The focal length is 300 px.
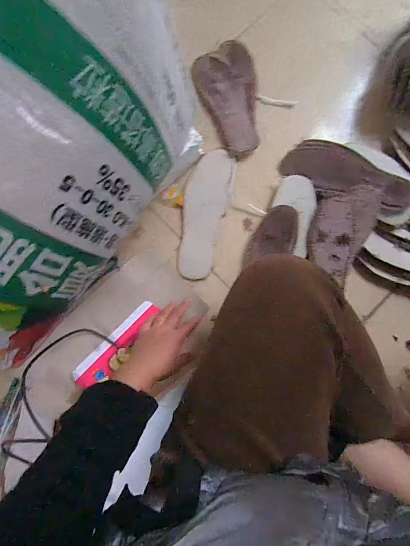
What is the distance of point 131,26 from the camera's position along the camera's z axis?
27.3 centimetres

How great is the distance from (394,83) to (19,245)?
27.09 inches

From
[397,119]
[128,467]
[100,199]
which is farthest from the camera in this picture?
[397,119]

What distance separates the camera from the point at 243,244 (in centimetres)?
59.2

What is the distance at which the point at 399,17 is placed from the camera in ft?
2.053

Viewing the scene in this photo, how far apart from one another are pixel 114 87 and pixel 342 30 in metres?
0.660

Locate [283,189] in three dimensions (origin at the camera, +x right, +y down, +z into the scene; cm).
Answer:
(15.3, -16.4, 58.2)

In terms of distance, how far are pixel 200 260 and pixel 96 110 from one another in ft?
1.137

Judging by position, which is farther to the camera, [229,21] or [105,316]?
[229,21]

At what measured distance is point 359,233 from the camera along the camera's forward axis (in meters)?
0.544

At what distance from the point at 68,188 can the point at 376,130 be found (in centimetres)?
60.3

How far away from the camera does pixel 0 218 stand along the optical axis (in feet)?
0.923

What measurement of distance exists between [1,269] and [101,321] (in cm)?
29.0

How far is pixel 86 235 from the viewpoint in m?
0.349

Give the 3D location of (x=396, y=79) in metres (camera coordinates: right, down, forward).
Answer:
(0.359, -0.362, 0.558)

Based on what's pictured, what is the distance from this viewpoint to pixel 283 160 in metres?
0.591

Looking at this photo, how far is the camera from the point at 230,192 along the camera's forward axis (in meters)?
0.597

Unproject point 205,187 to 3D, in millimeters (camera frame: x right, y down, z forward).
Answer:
(1, -173, 603)

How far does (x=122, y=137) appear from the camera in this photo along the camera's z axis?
0.319m

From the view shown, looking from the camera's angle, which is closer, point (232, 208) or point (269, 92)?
point (232, 208)

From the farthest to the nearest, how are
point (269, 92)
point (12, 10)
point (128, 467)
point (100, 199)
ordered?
point (269, 92), point (128, 467), point (100, 199), point (12, 10)

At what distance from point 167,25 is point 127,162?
160 mm
